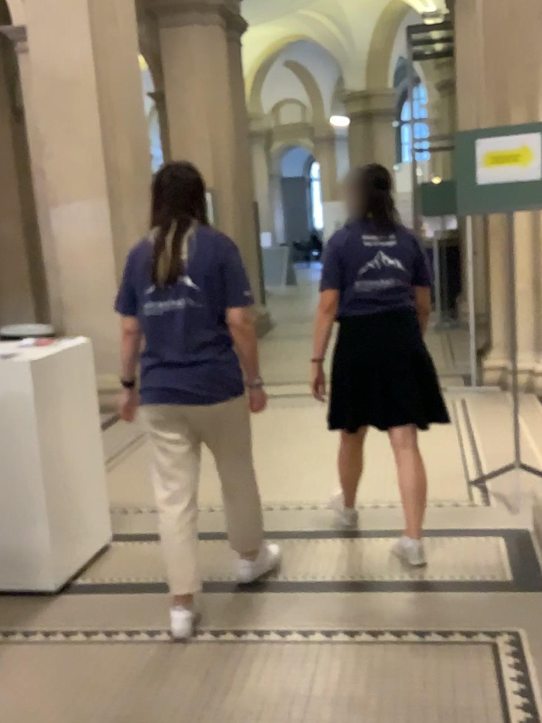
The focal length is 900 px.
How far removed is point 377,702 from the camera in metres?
2.67

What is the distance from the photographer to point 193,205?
3.25 m

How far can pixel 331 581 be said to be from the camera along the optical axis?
3.62 metres

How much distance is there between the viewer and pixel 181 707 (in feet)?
8.97

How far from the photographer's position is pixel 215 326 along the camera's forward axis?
127 inches

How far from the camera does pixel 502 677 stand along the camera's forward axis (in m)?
2.75

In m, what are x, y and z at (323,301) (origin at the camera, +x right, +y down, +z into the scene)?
(0.22, -0.25, 3.78)

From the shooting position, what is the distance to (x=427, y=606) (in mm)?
3297

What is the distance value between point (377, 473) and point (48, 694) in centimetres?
245

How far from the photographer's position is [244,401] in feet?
10.9

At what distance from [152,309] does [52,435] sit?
80cm

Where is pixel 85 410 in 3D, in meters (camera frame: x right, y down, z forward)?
(-0.80, 0.21, 3.87)

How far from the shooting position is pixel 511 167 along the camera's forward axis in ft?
13.9

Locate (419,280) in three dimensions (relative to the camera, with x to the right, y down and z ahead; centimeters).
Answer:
(64, -35, 387)

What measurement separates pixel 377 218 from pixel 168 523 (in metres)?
1.52

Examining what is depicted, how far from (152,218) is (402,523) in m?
1.83

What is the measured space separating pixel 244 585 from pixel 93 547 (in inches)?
31.0
